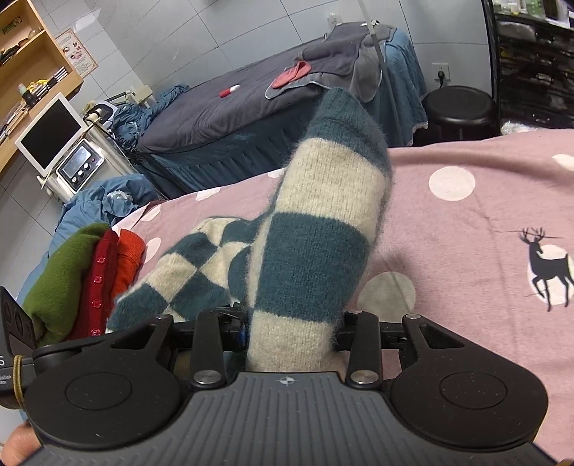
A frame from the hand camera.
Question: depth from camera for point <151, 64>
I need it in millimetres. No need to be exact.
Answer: 1671

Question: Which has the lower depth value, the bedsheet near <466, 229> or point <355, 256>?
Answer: point <355, 256>

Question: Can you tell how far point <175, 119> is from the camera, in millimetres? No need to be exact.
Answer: 1270

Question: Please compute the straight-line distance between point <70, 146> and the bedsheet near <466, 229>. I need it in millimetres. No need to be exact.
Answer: 1540

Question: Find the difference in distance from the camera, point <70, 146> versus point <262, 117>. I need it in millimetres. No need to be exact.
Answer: 124

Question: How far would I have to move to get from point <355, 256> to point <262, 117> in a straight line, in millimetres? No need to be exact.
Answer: 841

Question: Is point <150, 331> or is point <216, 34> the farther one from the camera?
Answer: point <216, 34>

